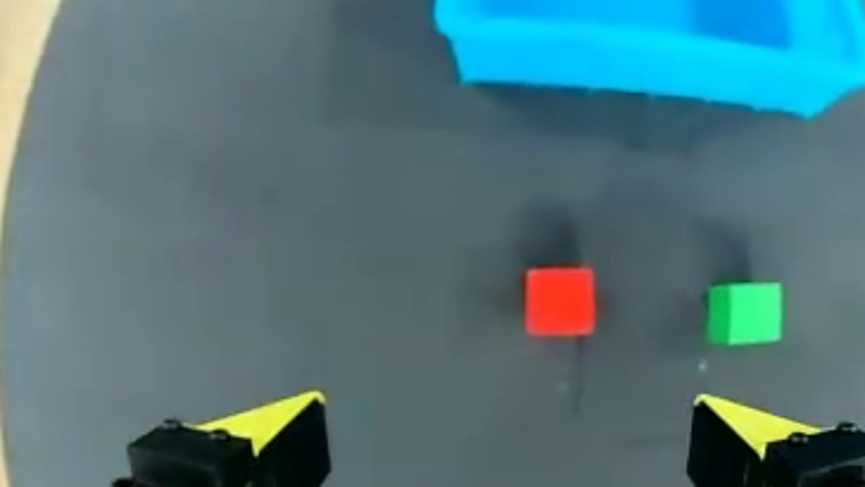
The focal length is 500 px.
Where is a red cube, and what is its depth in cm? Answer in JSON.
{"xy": [559, 291], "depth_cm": 23.2}
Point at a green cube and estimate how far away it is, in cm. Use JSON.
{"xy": [742, 307], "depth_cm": 23.0}
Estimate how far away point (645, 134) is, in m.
0.27
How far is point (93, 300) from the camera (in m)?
0.26
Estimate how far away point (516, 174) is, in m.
0.27
